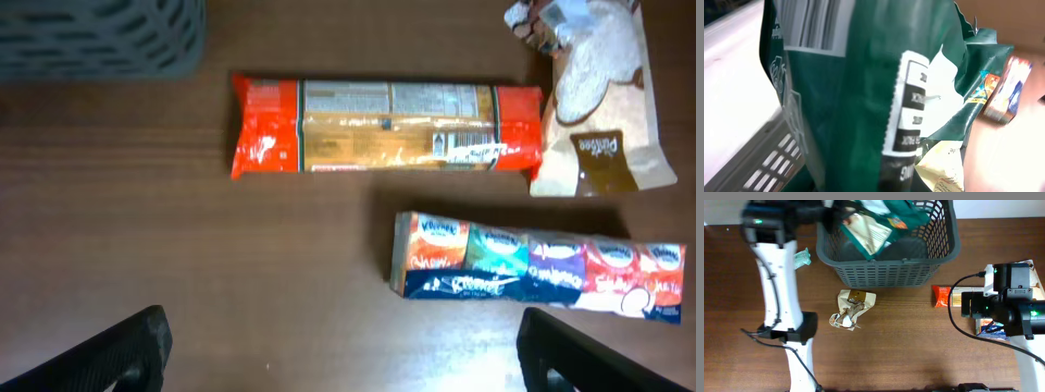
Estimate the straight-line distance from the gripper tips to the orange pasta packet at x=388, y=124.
0.247 m
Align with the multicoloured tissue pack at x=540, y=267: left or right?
Right
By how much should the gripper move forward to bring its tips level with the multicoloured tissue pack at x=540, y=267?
0.173 m
